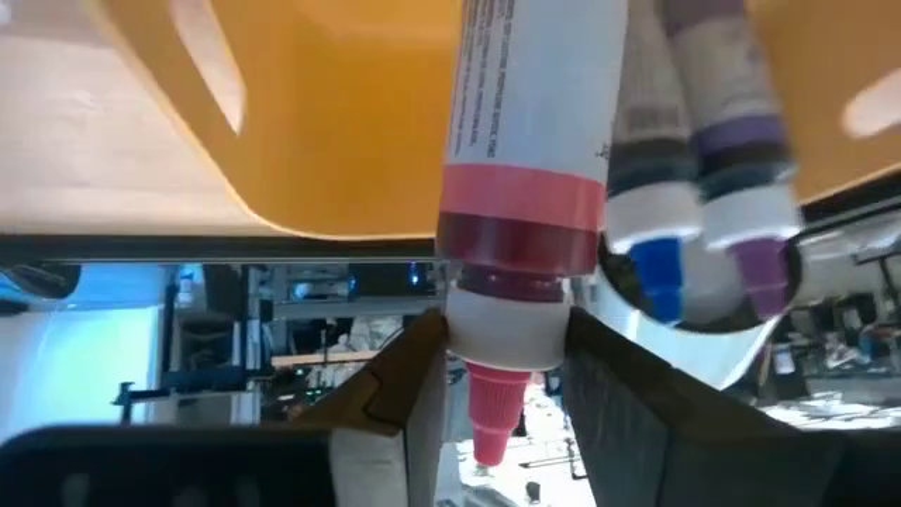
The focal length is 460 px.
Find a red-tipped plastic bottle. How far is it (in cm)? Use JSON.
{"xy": [539, 47], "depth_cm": 8.9}
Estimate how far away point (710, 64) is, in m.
0.13
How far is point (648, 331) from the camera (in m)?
0.27
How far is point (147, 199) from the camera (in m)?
0.32
